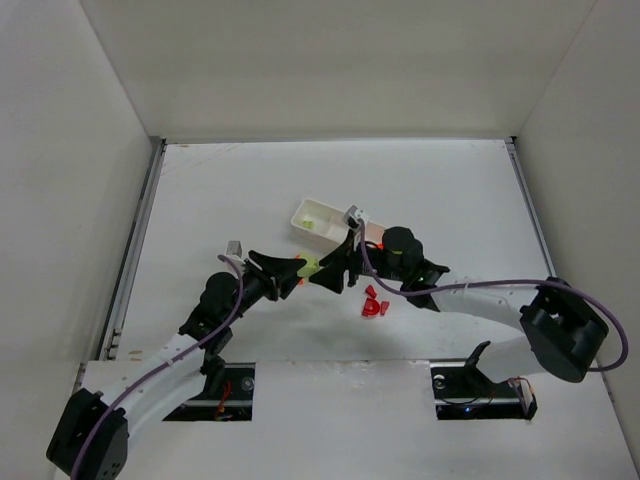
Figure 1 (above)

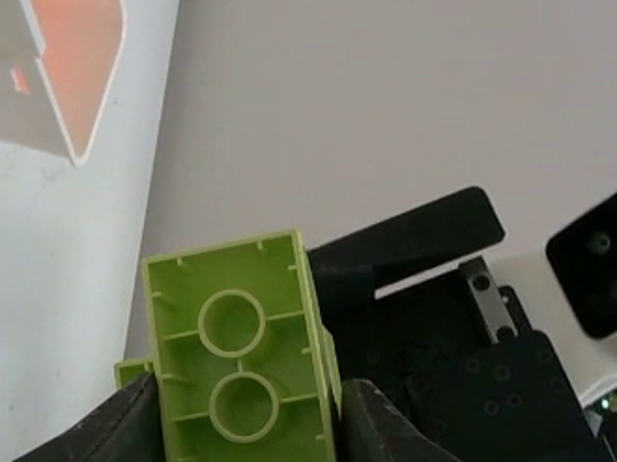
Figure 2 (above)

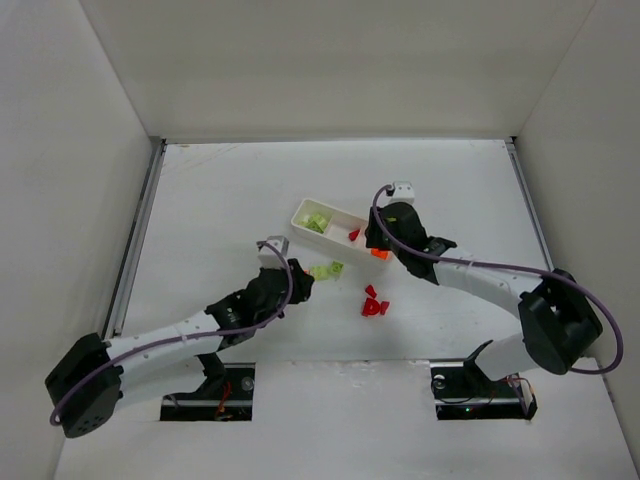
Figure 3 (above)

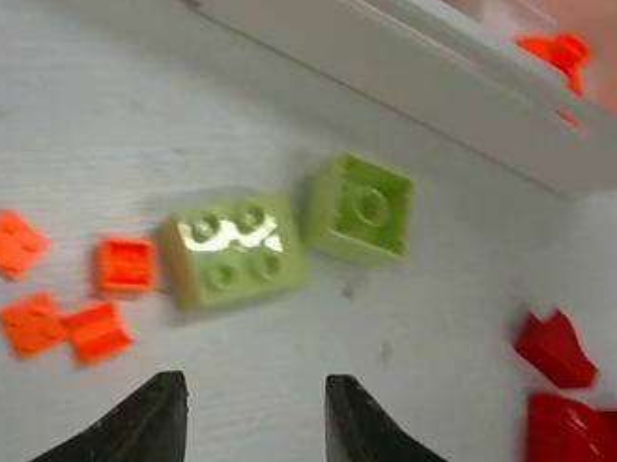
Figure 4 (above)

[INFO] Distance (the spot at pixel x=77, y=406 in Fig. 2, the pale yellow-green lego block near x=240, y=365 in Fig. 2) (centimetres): 54
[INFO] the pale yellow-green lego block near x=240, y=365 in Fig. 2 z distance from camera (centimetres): 14
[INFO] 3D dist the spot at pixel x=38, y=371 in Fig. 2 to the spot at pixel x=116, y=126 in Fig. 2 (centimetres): 22
